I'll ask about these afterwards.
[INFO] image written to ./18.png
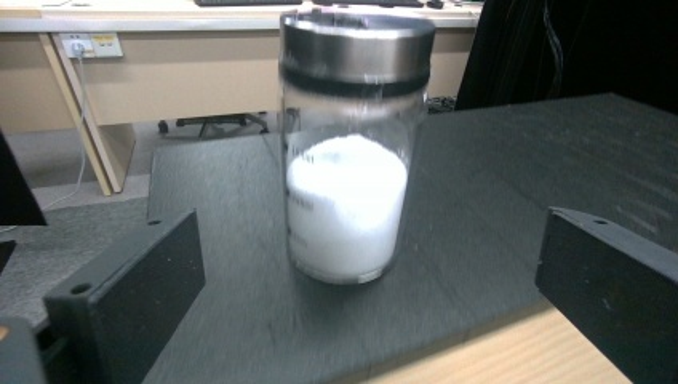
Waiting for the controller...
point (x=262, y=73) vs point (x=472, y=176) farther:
point (x=262, y=73)
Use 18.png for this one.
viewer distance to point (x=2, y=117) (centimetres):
113.9
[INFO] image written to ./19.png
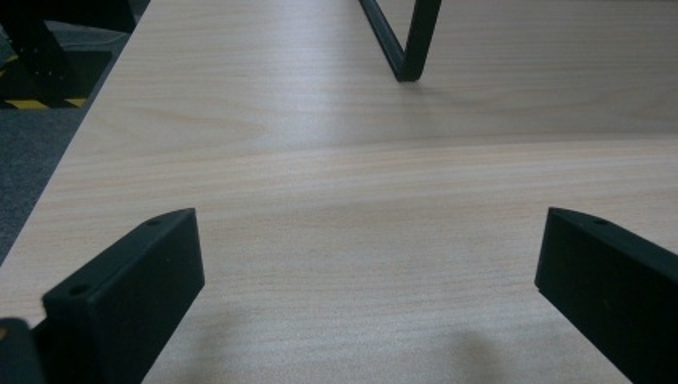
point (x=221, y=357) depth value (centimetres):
12.4
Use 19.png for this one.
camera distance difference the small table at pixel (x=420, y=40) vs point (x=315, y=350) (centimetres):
10.1
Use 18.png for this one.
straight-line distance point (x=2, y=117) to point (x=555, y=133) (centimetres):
155.8
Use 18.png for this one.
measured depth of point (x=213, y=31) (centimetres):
115.4
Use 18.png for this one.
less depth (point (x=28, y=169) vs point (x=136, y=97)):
point (x=136, y=97)
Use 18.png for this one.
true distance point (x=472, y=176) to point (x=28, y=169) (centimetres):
198.6
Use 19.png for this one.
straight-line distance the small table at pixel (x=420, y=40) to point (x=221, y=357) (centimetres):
21.4
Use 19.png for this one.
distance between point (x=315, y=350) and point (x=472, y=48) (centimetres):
27.2
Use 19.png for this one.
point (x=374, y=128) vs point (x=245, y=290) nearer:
point (x=245, y=290)
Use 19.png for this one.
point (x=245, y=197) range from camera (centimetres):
17.2
